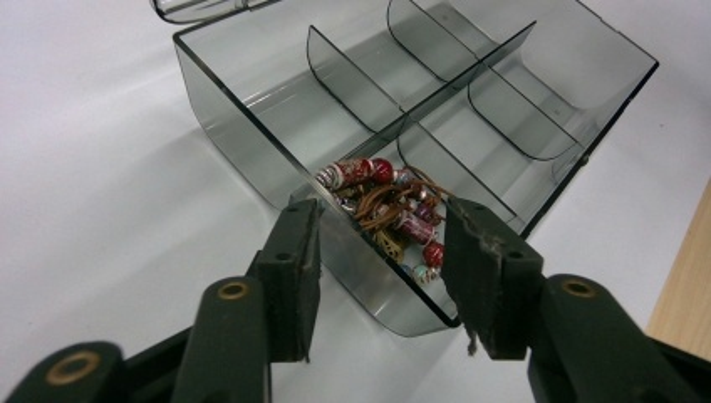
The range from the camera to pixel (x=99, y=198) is 132 millimetres.
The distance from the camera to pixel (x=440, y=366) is 133 millimetres.
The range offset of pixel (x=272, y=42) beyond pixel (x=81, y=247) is 30 millimetres.
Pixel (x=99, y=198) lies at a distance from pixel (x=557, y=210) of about 201 millimetres.
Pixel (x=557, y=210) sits 181 millimetres from the camera.
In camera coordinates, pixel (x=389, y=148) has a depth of 163 millimetres.
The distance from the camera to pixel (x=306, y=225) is 80 millimetres.
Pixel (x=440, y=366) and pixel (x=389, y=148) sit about 91 millimetres from each other.
